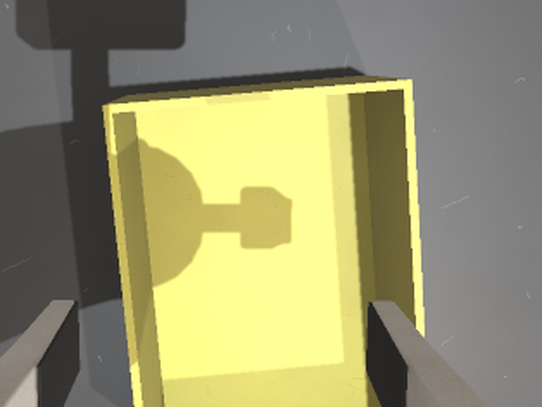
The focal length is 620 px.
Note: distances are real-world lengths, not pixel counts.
The direct distance between the spot at pixel <35, 183> and the spot at pixel <113, 249> works out to 4.4 cm.
As the crow flies, the spot at pixel <518, 330> to the bin @ <264, 299> is 11.8 cm.
Seen from the camera, the bin @ <264, 299> lies at a depth of 28.1 cm.
By my estimate, the spot at pixel <113, 249> is 27.3 cm from the camera.
The spot at pixel <520, 25> lies at a distance from the spot at pixel <347, 268> of about 13.0 cm.
Measured point to point, the spot at pixel <327, 114> and the spot at pixel <347, 35> are 3.5 cm apart.
